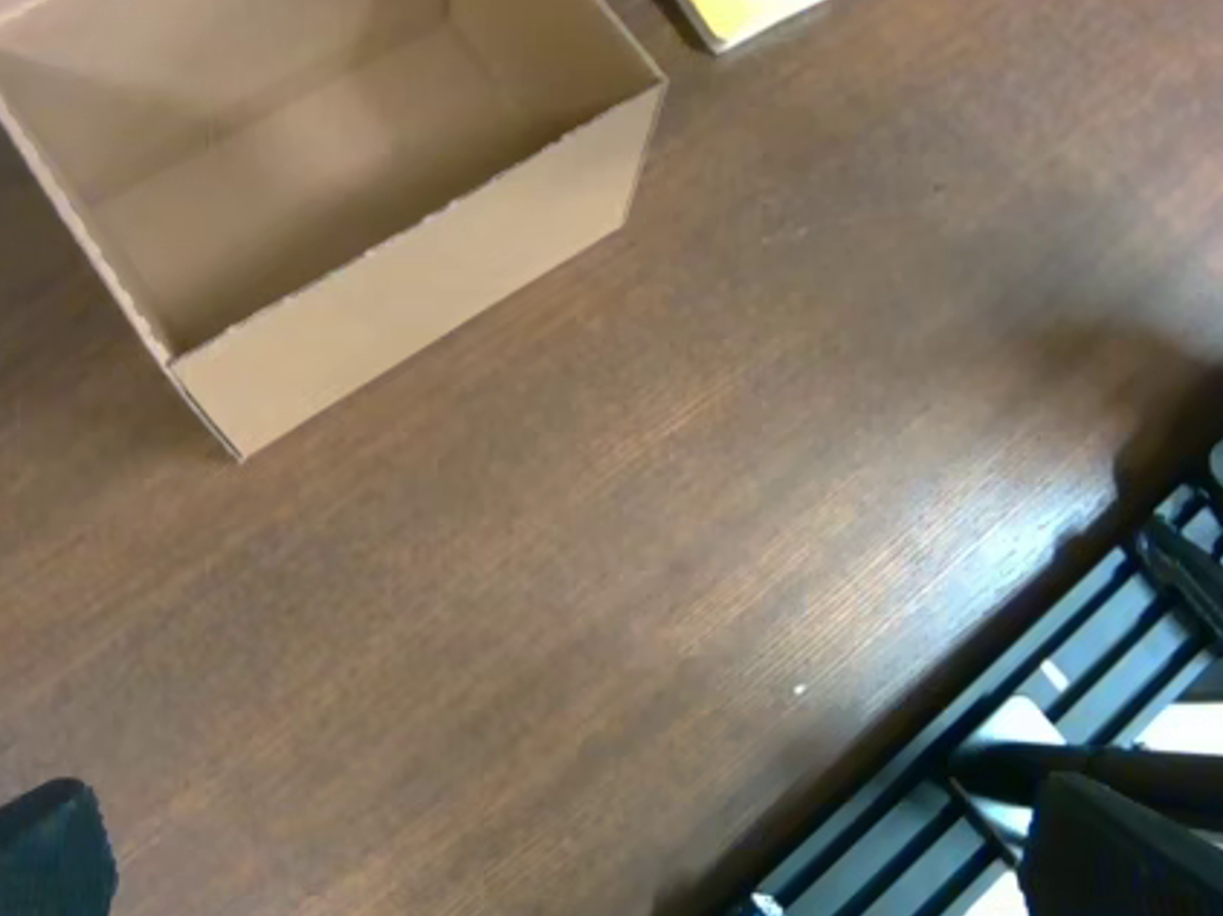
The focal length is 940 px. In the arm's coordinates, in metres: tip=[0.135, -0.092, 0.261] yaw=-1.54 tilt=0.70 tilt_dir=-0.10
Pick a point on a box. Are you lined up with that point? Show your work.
Box: pixel (328, 143)
Going straight down, the gripper lands at: (497, 747)
Error right in the picture ~ -0.081 m
Error up in the picture ~ 0.255 m
Picture right, in the arm's axes = (cos(yaw), sin(yaw)) = (cos(-1.54), sin(-1.54)) = (0.031, -1.000)
Picture up, in the arm's axes = (-sin(yaw), cos(yaw)) = (1.000, 0.031)
Move = error right * picture right + error up * picture up = -0.081 * (0.031, -1.000) + 0.255 * (1.000, 0.031) = (0.252, 0.089) m
Goal = tip + move = (0.135, -0.092) + (0.252, 0.089) = (0.387, -0.003) m
Distance to move = sqrt(0.252**2 + 0.089**2) = 0.267 m
Lined up (within 0.02 m)? 0.267 >= 0.02, so no
